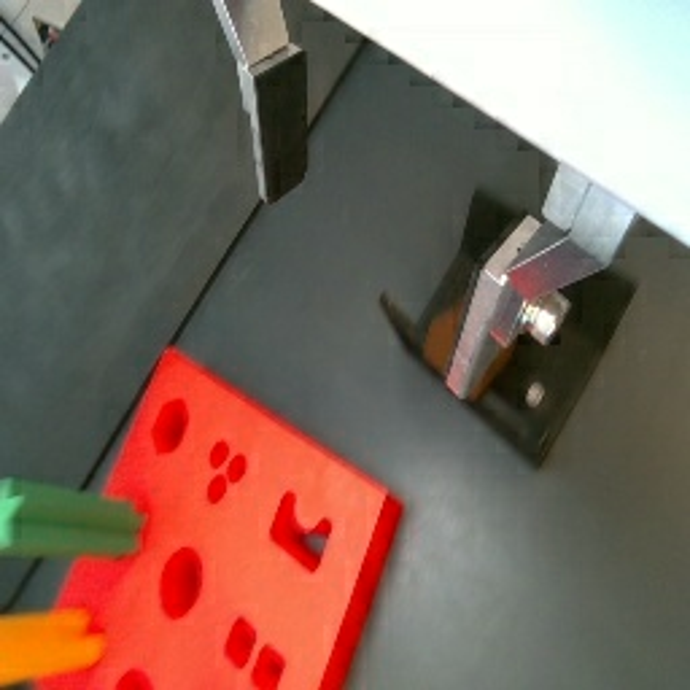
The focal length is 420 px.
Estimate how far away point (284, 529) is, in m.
0.311
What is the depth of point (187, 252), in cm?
43.7
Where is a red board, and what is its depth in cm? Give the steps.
Position in the image: (260, 561)
Edges: (144, 534), (362, 627)
Span in the image = sqrt((362 - 144)^2 + (627 - 534)^2) = 237 px
Real span ≈ 18.1 cm
Depth = focal length * real span / span in the image = 420 * 18.1 / 237 = 32.1 cm
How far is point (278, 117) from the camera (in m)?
0.126
